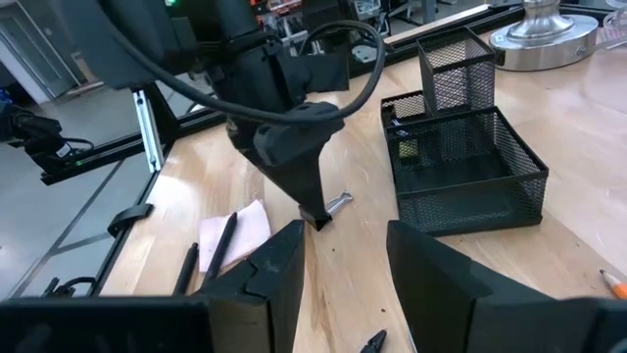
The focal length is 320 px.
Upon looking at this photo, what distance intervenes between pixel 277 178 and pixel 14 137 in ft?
1.972

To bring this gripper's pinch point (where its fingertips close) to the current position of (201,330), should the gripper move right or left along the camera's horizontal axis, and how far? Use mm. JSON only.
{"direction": "left", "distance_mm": 23}

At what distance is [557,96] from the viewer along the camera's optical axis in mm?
366

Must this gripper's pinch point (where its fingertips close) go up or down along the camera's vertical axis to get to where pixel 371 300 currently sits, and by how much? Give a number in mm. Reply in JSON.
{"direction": "down", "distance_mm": 71}

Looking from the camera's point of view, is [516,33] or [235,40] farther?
[516,33]

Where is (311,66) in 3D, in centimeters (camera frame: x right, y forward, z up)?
(-0.4, 27.7, 9.7)

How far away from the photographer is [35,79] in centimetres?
441.2

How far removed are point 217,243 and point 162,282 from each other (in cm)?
6.3

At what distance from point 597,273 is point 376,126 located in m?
0.285

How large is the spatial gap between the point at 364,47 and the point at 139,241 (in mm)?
513

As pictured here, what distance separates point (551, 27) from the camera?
0.420 metres

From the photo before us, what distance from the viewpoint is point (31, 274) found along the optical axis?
181.7cm

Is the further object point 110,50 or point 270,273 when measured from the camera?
point 110,50

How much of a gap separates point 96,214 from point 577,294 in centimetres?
260.7

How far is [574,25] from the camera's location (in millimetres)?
422

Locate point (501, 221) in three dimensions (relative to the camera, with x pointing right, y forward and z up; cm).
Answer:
(14.4, 24.4, -3.4)

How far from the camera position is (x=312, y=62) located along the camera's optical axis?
0.277 meters

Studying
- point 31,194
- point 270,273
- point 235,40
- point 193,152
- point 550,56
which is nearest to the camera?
point 270,273

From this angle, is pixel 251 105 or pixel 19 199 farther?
pixel 19 199

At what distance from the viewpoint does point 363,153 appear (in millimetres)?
390

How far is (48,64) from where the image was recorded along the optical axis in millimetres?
4488

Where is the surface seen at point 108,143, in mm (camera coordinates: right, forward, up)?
(-429, 652, 70)

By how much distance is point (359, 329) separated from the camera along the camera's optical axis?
21.7 cm

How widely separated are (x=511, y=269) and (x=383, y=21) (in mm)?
2139

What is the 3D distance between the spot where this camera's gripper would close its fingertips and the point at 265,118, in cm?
10.3

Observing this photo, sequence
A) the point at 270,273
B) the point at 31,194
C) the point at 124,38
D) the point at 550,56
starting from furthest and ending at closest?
the point at 31,194
the point at 550,56
the point at 124,38
the point at 270,273

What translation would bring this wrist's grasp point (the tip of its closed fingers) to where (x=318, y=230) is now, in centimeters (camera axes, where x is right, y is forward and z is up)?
(-0.7, 19.6, -3.3)
